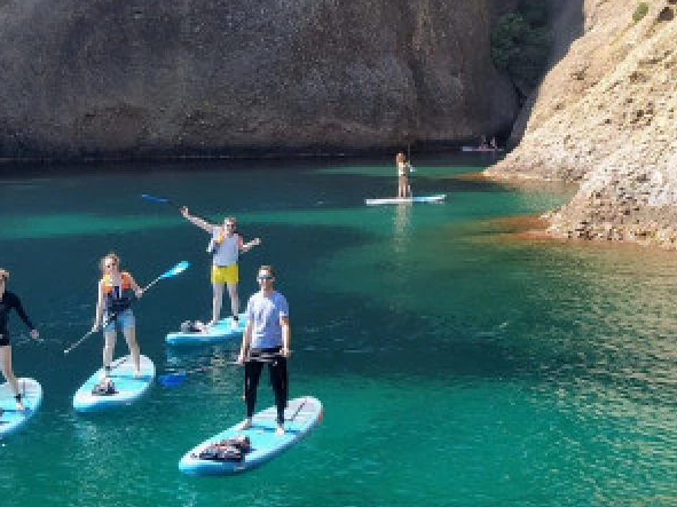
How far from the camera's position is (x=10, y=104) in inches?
2934

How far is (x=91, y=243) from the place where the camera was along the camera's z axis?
1694 inches

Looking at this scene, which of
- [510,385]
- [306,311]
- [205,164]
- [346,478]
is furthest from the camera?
[205,164]

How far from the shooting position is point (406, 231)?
4566 cm

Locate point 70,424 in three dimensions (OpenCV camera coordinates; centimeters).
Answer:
(-457, 291, 2211)

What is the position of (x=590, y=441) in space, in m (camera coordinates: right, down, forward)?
(4.02, 3.00, 20.49)

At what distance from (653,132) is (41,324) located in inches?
863

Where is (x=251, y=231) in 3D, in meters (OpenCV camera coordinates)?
(-3.05, -0.76, 45.64)

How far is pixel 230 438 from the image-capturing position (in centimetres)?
1985

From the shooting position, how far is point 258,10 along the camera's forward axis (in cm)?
7724

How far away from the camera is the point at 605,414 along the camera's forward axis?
21.9m

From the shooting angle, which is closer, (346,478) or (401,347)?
(346,478)

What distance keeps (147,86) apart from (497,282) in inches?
1810

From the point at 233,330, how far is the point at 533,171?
35478mm

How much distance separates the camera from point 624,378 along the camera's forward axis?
24289 mm

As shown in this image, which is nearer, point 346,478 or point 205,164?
point 346,478

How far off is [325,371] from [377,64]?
2198 inches

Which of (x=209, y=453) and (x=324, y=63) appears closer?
(x=209, y=453)

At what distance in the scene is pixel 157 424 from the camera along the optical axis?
2211 cm

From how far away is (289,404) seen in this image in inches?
875

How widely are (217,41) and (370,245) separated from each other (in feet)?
125

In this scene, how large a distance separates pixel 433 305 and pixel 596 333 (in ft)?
16.2

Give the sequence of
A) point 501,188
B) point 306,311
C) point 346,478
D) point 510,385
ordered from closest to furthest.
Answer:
1. point 346,478
2. point 510,385
3. point 306,311
4. point 501,188
